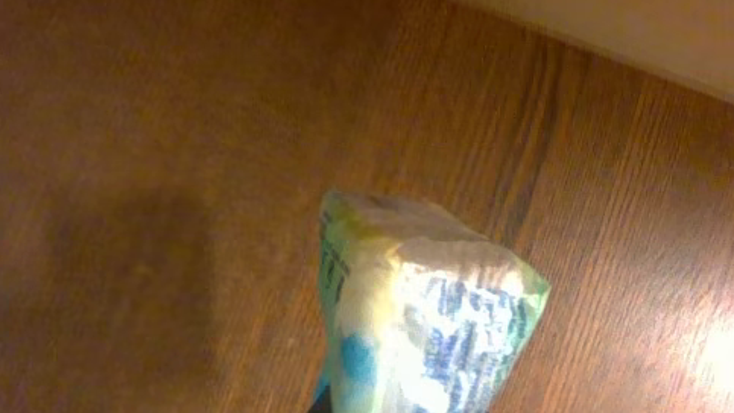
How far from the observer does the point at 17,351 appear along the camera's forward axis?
0.203 m

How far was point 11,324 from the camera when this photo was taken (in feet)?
0.674

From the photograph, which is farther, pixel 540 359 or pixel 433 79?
pixel 433 79

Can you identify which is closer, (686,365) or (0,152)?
(686,365)

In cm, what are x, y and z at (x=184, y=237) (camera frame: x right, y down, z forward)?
(-7.6, 1.3, 21.0)

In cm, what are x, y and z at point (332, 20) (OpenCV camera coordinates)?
(-1.5, -8.3, 22.5)

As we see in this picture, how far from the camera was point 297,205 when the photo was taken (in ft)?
0.692

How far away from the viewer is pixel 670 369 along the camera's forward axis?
0.195 m

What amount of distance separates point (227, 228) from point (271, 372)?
6.2 cm

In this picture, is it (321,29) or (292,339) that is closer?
(292,339)

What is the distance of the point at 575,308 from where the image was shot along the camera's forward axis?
0.201m

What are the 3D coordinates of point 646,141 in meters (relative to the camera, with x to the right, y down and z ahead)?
(0.124, -0.029, 0.212)

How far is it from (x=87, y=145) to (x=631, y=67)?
242 mm

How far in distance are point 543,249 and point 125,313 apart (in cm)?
17.5

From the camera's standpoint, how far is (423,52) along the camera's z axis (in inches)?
8.71

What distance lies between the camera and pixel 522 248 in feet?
0.673

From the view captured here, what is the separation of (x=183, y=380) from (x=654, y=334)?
7.67 inches

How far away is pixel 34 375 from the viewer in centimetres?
20.2

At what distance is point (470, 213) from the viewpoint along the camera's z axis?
20.8cm

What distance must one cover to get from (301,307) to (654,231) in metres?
0.154

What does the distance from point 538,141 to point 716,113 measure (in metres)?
0.083
